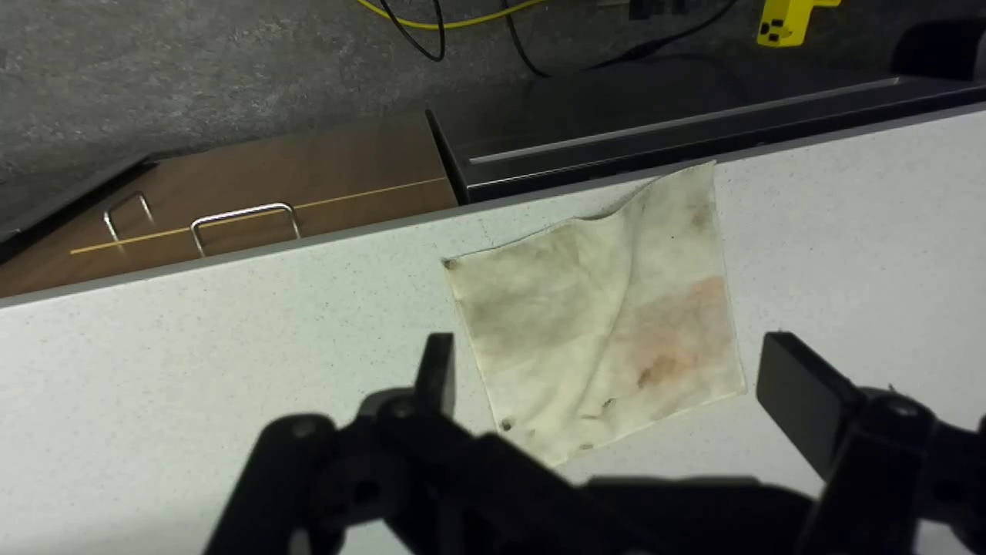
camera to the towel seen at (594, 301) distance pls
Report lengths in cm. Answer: The camera is 58 centimeters from the towel seen at (594, 301).
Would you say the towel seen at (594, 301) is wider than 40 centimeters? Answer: no
